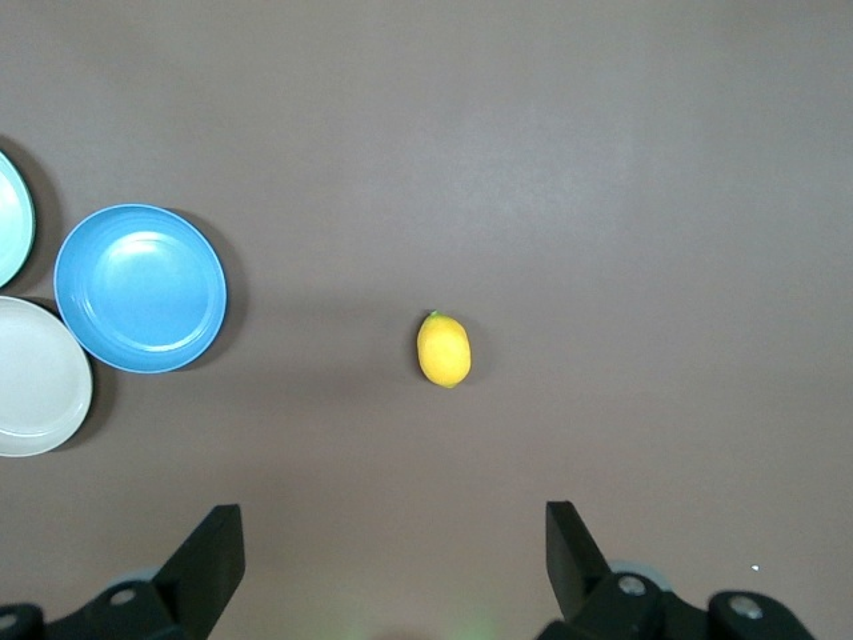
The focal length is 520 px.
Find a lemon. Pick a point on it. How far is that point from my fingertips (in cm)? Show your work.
Where the fingertips would meet: pixel (395, 509), depth ≈ 16.4 cm
Lemon: pixel (443, 339), depth ≈ 56.9 cm
Forward = object depth − fingertip depth = 56.9 − 16.4 = 40.5 cm
Right of the fingertips ≈ 2.5 cm
Down from the fingertips ≈ -4.1 cm
Total distance = √(forward² + right² + down²) = √(40.5² + 2.5² + (-4.1)²) = 40.8 cm
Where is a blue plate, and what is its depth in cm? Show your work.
Pixel: (140, 279)
Edges: (55, 288), (225, 288)
Apparent span = 225 − 55 = 170 px
Real span ≈ 19.7 cm
Depth = focal length × real span / apparent span = 520 × 19.7 / 170 = 60.3 cm
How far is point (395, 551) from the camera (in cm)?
68.1
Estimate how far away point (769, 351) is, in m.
0.638
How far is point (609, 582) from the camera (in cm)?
10.8
